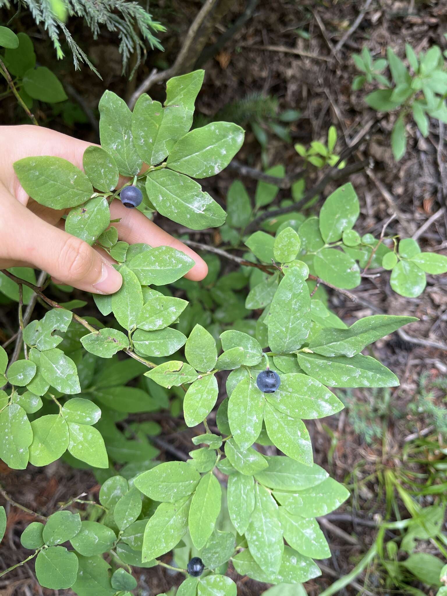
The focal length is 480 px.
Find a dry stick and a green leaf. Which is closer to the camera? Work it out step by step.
Dry stick: pixel (284, 51), depth ~ 47.3 cm
Green leaf: pixel (356, 335), depth ~ 20.6 cm
Comparison: 20.6 < 47.3
Closer: green leaf
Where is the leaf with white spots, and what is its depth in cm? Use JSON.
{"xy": [265, 532], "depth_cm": 23.4}
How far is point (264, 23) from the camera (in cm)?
45.8
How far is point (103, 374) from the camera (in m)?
0.34
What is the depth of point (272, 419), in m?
0.21
